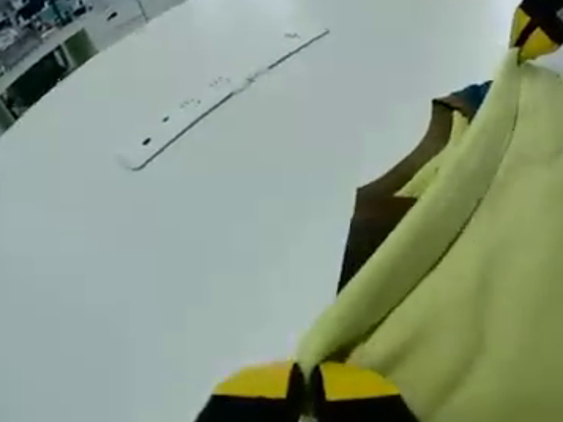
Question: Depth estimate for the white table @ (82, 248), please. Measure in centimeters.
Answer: 24.7 cm

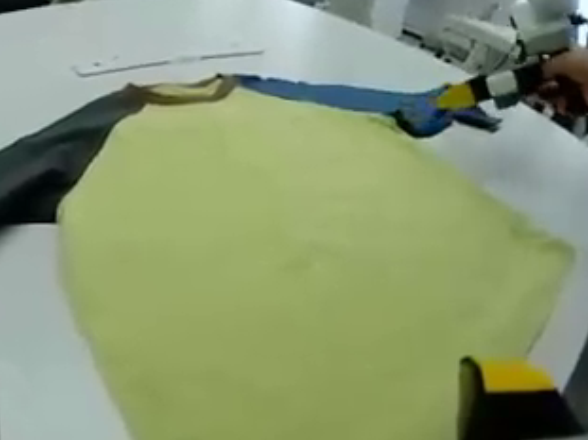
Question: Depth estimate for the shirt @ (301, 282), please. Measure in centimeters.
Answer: 24.0 cm

